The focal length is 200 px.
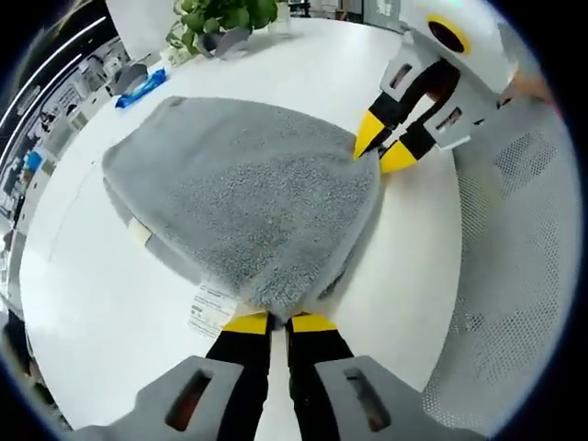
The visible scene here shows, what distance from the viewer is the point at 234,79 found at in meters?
0.273

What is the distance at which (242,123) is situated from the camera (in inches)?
7.11

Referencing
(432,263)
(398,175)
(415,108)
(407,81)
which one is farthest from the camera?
(415,108)

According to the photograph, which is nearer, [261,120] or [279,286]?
[279,286]

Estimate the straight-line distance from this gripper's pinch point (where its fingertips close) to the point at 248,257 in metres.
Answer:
0.036

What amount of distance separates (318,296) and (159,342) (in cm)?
13.7

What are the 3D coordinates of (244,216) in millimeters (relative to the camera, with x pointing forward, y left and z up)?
(138, 30, 5)

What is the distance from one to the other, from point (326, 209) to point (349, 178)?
0.035 meters

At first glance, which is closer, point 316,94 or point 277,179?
point 277,179

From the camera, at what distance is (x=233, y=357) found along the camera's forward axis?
0.061 metres

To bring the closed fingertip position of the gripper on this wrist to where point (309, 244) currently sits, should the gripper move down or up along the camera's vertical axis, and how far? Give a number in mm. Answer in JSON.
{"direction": "up", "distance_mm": 37}

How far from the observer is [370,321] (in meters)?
0.115

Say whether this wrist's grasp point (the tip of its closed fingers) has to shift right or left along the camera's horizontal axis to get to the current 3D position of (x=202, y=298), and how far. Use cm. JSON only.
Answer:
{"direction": "left", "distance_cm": 6.0}

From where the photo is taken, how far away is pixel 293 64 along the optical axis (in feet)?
0.937

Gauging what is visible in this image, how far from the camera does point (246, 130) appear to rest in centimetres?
17.6

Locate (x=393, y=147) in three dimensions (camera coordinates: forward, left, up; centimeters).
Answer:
(12.5, -8.2, 5.9)

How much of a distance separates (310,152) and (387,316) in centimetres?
14.4

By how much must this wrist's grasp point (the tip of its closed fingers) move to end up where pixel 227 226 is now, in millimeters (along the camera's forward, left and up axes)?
(11, 40, 49)

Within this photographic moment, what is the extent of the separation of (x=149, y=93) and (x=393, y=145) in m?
0.580

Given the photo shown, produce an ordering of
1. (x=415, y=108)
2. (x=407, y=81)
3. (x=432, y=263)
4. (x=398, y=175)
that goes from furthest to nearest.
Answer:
(x=415, y=108) > (x=398, y=175) > (x=432, y=263) > (x=407, y=81)

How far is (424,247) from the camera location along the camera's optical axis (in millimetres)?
132

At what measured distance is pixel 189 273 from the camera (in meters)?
0.137

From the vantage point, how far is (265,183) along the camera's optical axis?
148 millimetres

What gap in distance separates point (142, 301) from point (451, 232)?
289 millimetres

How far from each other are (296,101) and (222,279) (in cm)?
22.7

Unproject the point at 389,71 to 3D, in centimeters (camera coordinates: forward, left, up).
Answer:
(10.0, -7.9, 11.8)

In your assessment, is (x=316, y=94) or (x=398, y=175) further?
(x=316, y=94)
